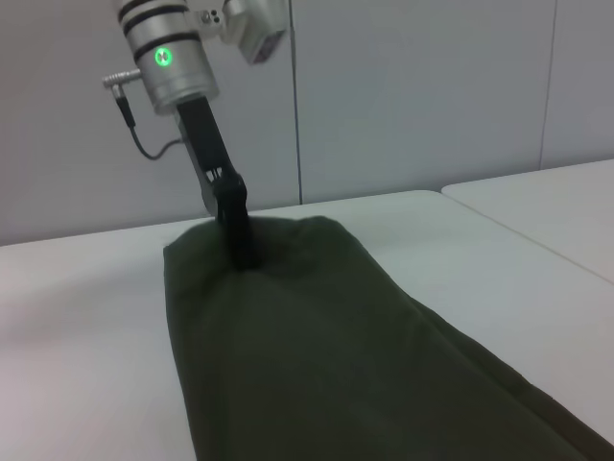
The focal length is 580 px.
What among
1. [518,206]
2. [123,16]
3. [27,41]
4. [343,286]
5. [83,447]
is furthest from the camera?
[518,206]

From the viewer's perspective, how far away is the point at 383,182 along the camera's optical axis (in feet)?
2.77

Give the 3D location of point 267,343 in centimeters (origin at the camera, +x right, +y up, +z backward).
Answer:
(-3.6, -8.7, -45.6)

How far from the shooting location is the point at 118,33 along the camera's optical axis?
673 mm

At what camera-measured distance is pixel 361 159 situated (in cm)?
82.1

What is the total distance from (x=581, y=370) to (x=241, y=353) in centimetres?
24.8

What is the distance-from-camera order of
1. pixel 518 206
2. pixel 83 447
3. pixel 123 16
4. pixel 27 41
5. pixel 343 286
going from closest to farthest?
pixel 83 447 → pixel 123 16 → pixel 343 286 → pixel 27 41 → pixel 518 206

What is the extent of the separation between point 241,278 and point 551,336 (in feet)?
0.91

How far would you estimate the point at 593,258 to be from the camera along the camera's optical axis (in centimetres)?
59.5

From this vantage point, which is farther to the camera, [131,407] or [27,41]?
[27,41]

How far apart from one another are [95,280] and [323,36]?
0.41 metres

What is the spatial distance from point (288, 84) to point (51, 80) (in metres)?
0.28

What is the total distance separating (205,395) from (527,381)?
217mm

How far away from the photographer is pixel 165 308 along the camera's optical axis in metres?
0.54

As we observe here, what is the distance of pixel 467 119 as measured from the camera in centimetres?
84.5

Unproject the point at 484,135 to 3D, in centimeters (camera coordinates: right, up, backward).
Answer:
(25.3, 14.2, -86.2)

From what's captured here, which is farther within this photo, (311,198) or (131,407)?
(311,198)

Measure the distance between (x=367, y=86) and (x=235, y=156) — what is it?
0.20 metres

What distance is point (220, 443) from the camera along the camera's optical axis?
0.36 metres

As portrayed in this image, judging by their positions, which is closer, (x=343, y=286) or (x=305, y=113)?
(x=343, y=286)

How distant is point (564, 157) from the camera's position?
916 millimetres

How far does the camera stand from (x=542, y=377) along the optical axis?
41.5 cm

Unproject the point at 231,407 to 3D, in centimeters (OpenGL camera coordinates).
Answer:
(-5.4, -11.6, -38.6)
